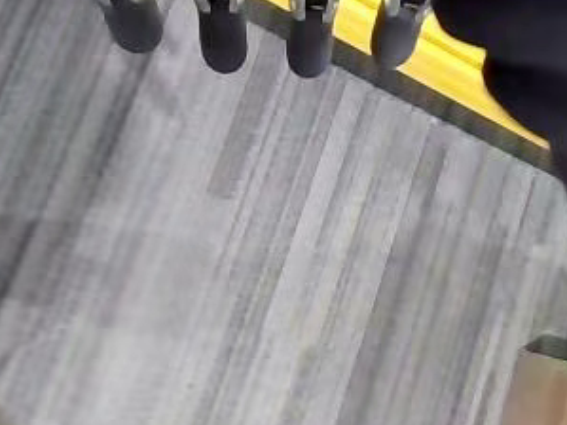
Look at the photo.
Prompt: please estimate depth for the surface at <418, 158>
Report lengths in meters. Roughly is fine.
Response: 0.69

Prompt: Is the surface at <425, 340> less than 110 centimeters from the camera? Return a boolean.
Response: True

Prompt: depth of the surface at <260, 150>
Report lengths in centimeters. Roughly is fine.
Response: 62

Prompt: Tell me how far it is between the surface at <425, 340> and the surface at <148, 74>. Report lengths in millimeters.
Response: 444

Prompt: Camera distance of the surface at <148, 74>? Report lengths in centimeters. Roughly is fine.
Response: 57

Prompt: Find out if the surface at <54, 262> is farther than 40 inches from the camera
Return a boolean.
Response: False

